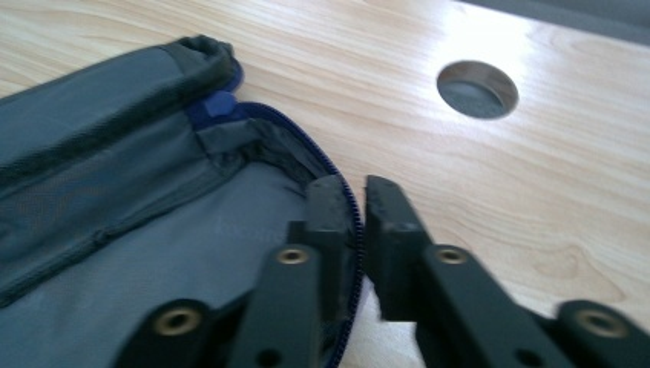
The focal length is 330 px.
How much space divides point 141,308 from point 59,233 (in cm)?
5.7

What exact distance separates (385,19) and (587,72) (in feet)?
0.45

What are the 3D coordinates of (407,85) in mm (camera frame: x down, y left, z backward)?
(-62, -52, -209)

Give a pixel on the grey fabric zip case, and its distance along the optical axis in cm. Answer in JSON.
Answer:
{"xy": [154, 230], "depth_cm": 16.3}

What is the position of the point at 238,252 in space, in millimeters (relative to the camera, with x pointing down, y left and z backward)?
(32, 40, -156)

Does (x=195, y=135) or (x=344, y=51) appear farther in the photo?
(x=344, y=51)

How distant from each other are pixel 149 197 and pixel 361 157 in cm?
11.2

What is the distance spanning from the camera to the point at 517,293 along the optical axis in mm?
148

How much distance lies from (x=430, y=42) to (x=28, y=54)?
0.880ft

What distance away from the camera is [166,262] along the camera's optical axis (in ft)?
0.49

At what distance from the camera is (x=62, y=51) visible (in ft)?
0.72

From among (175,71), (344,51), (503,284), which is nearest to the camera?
(503,284)

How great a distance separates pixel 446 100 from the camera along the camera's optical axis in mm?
206

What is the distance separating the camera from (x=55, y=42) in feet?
0.74

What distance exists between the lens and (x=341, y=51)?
8.79 inches

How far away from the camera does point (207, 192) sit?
0.17 metres

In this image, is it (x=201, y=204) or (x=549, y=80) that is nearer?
(x=201, y=204)

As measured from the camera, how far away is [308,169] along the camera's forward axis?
0.557ft
